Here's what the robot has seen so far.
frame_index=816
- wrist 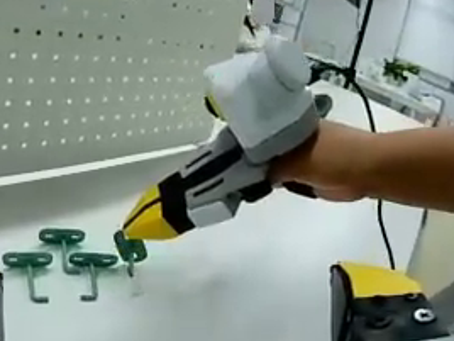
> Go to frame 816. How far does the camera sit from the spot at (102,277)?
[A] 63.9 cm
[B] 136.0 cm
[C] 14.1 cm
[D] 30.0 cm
D
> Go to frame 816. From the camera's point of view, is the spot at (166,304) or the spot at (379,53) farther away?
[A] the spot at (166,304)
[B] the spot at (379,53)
B
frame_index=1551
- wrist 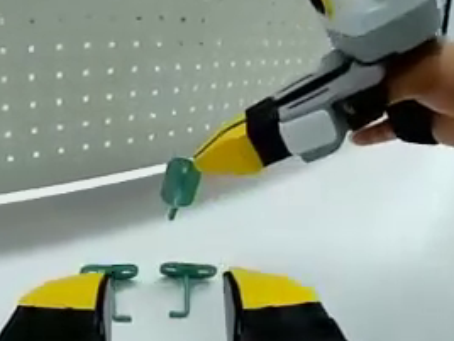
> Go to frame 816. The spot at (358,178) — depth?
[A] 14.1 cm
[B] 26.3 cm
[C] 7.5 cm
B
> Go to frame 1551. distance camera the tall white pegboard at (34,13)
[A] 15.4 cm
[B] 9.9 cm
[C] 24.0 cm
C
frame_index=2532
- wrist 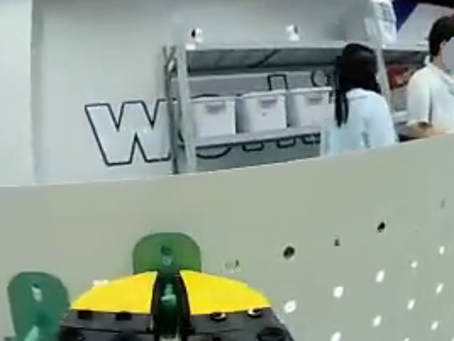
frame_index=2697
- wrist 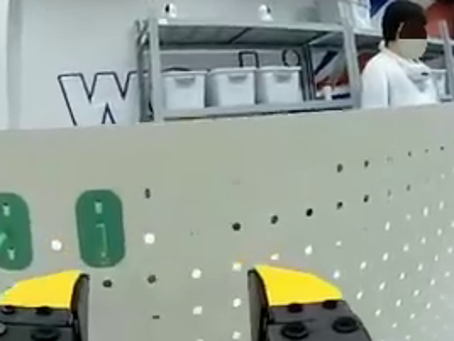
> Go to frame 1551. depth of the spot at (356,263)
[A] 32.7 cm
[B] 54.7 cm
A
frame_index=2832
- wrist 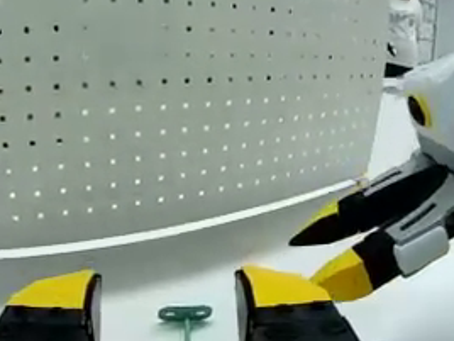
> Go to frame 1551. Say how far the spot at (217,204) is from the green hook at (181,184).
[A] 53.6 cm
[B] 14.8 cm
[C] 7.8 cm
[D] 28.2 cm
B
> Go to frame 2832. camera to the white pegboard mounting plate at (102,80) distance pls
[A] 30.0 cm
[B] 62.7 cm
A
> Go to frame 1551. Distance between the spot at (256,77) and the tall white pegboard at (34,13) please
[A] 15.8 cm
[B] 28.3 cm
B
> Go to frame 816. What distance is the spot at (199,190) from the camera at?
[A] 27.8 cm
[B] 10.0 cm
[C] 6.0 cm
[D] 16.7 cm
A
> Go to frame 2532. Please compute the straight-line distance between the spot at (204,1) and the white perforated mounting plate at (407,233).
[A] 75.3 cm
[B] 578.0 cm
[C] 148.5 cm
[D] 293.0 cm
D
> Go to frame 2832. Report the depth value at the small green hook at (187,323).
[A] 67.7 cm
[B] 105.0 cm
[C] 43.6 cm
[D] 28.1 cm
D
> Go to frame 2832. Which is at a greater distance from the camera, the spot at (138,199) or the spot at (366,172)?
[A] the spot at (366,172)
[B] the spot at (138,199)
A
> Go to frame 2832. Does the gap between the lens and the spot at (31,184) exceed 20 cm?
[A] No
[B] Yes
B
